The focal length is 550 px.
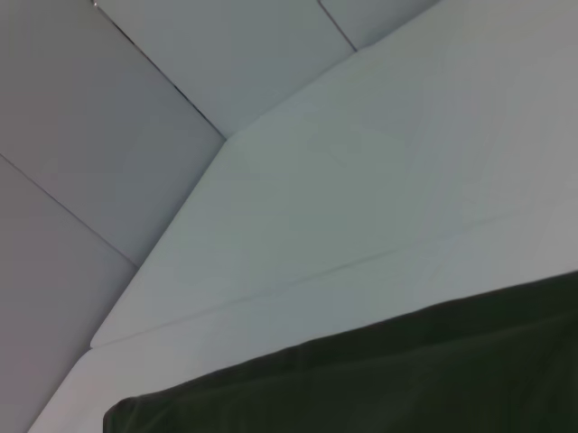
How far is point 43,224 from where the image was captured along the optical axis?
93.7cm

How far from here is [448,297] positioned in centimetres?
38.6

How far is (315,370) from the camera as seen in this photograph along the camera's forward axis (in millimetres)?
427

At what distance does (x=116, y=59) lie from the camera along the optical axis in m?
1.143

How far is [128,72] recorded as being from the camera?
45.54 inches

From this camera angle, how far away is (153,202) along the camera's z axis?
1.112 metres

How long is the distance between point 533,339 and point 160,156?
96.5 centimetres

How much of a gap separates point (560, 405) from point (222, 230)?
0.638 meters

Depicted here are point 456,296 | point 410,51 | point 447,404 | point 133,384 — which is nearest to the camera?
point 447,404

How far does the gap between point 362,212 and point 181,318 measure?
0.292m

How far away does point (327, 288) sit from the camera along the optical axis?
511mm

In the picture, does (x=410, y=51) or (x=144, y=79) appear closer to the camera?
(x=410, y=51)

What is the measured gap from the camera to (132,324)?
32.92 inches

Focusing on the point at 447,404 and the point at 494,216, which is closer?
the point at 447,404

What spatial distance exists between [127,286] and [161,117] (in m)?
0.382

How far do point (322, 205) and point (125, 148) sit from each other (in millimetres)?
594

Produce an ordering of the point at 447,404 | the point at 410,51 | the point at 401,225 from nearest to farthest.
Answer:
the point at 447,404
the point at 401,225
the point at 410,51

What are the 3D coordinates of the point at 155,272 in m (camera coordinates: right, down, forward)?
(-0.238, 0.095, 0.943)

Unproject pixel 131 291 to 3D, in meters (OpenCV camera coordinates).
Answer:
(-0.286, 0.130, 0.965)

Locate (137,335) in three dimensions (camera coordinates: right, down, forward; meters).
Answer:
(-0.223, 0.168, 0.784)

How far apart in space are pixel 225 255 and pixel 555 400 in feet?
1.784

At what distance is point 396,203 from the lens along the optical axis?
1.747 ft
